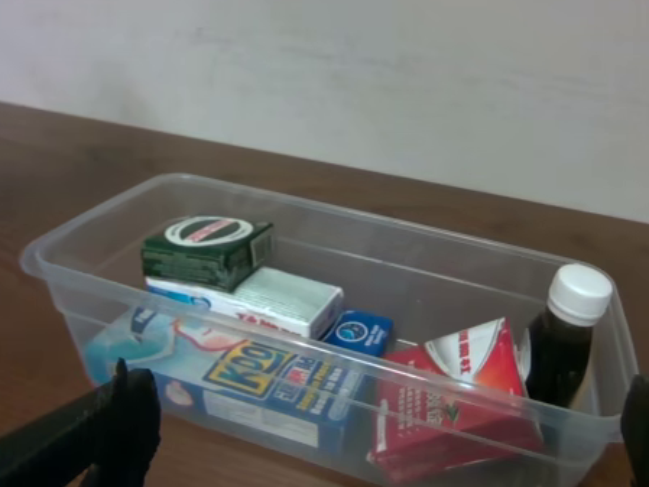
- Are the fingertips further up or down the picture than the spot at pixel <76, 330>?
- The fingertips are further down in the picture.
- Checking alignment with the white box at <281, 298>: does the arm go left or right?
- Left for the white box at <281, 298>.
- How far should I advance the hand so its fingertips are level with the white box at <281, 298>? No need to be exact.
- I'd say 18 cm.
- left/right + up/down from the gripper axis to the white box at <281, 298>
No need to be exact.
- Shift 7 cm to the left and 9 cm down.
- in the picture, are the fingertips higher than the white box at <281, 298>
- No.
